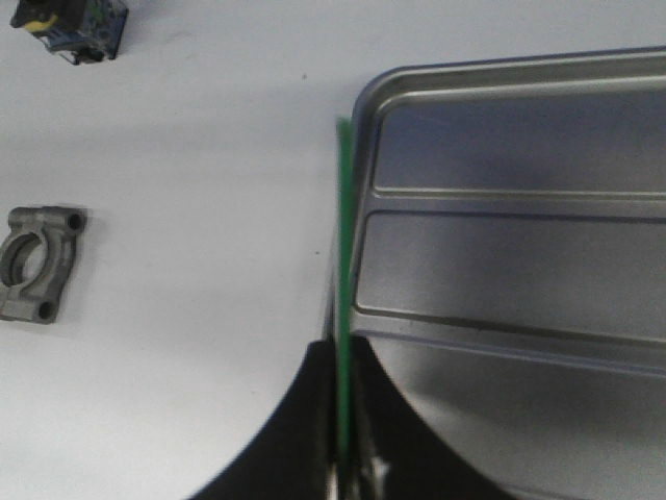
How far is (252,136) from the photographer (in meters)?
0.226

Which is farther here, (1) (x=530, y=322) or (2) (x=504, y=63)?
(2) (x=504, y=63)

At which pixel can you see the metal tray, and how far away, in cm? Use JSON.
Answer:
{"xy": [541, 271], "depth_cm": 16.5}

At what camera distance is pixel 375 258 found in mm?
185

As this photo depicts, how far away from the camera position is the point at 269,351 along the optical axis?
0.192m

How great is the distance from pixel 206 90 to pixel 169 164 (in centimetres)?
4.0

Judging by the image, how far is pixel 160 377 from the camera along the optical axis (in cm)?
20.4

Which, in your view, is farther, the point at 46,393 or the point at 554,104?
the point at 46,393

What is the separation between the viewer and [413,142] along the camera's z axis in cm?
19.5

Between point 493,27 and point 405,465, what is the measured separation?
182 millimetres

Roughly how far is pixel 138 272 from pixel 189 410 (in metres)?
0.065

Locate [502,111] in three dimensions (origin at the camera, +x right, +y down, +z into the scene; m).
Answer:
(0.062, -0.046, 0.186)

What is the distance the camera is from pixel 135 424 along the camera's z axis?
0.202 meters

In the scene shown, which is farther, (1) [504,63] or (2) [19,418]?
(2) [19,418]

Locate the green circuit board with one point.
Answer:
[341, 271]

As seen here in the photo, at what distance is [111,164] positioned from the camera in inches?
9.84

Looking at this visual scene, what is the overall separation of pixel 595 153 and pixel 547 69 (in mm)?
34

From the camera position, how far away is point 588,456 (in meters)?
0.145

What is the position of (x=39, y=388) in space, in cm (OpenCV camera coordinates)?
(-12.6, 6.5, 22.3)
